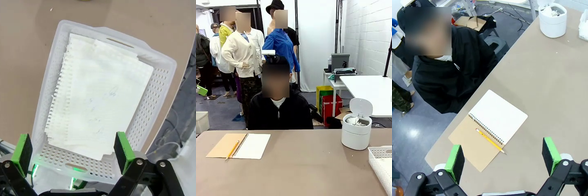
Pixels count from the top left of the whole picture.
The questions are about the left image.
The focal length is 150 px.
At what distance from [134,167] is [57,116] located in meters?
0.249

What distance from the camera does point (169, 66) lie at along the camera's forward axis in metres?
0.249

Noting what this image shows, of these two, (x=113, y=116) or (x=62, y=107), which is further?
(x=113, y=116)

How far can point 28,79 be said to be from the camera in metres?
0.303

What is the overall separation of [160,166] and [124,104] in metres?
0.239

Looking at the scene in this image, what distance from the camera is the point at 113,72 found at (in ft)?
1.001

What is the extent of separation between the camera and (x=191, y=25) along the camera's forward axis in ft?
0.944

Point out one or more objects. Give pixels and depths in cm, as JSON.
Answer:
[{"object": "white perforated plastic basket", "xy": [50, 75], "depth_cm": 24.7}]

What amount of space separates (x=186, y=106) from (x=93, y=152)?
1.288 m

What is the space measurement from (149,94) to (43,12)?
285 millimetres

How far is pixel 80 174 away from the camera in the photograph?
0.291 m

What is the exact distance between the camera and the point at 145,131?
0.886 feet

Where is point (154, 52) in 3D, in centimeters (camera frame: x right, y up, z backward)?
(9.9, 7.7, -23.5)

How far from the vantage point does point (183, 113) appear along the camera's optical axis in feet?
4.267

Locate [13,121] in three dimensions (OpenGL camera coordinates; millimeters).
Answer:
(-212, -59, -327)

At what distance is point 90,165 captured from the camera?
1.063ft

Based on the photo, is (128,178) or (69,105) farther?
(69,105)
